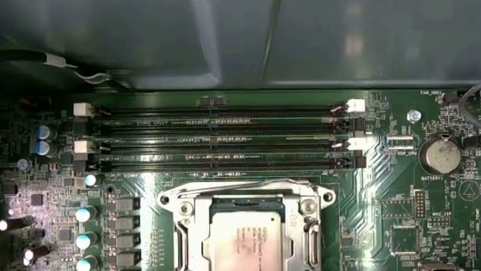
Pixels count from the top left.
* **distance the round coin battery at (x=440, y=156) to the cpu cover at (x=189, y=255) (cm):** 15
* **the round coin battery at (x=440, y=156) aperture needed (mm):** 23
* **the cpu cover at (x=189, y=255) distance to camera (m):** 0.19
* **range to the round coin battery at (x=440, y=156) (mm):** 193
